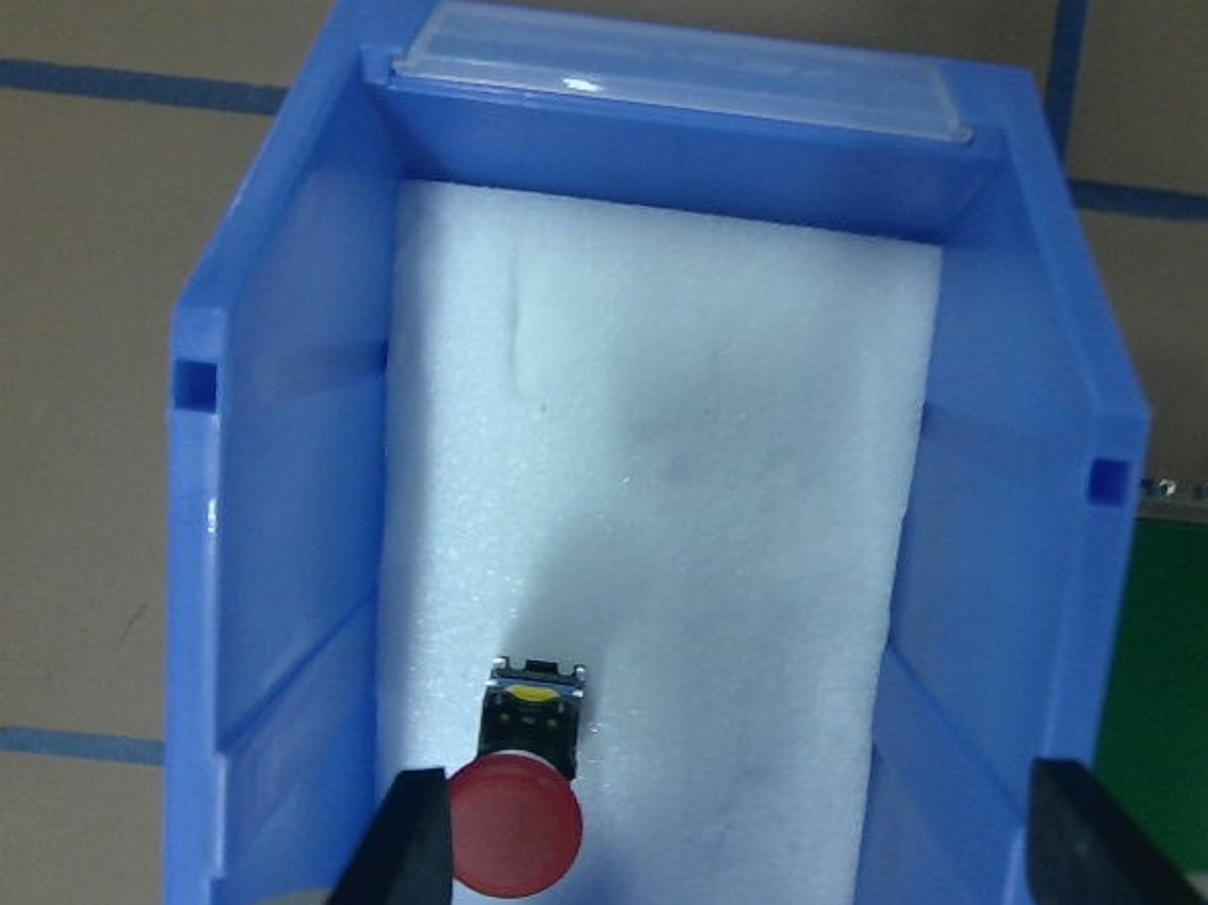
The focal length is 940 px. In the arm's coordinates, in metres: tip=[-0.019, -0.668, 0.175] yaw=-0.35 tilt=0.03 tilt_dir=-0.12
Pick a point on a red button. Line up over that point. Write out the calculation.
Red button: pixel (514, 828)
Spot straight below the gripper: (685, 575)
Gap right in the image ~ -0.048 m
Gap up in the image ~ -0.046 m
Image right, in the arm's axes = (cos(yaw), sin(yaw)) = (cos(-0.35), sin(-0.35)) = (0.939, -0.343)
Image up, in the arm's axes = (-sin(yaw), cos(yaw)) = (0.343, 0.939)
Move = gap right * image right + gap up * image up = -0.048 * (0.939, -0.343) + (-0.046) * (0.343, 0.939) = (-0.061, -0.027) m
New position = tip + move = (-0.019, -0.668) + (-0.061, -0.027) = (-0.080, -0.695) m
Distance to move = sqrt((-0.061)**2 + (-0.027)**2) = 0.067 m
Already lined up (within 0.02 m)? 0.067 >= 0.02, so no
